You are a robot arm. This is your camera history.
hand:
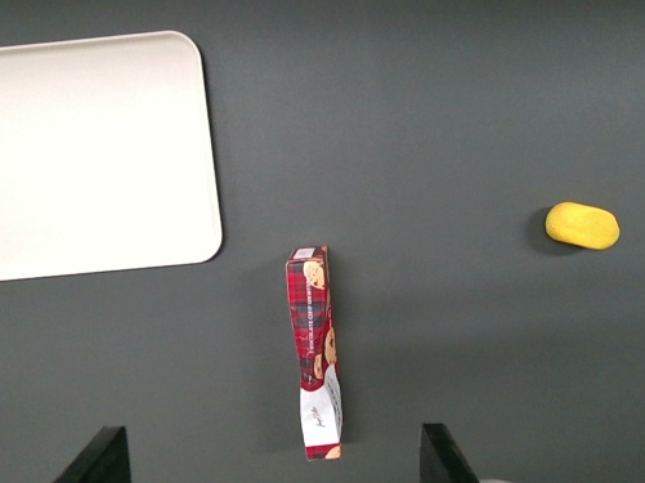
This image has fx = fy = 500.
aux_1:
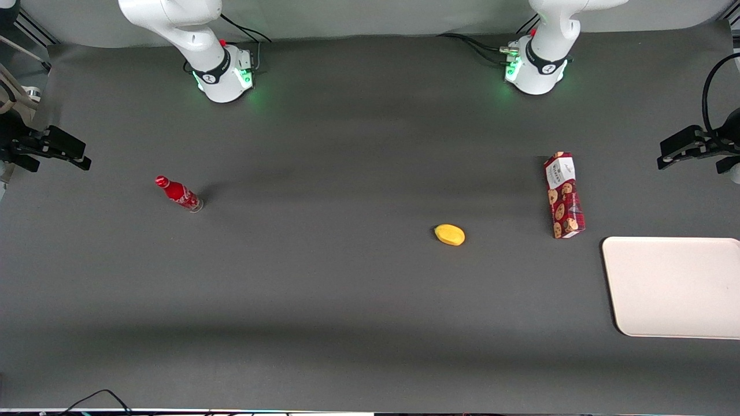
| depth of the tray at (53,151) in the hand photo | 596 mm |
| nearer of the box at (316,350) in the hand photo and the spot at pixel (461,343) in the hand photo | the box at (316,350) in the hand photo |
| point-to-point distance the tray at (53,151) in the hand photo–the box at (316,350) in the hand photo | 395 mm |
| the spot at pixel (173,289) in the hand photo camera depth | 620 mm |
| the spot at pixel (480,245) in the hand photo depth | 622 mm |
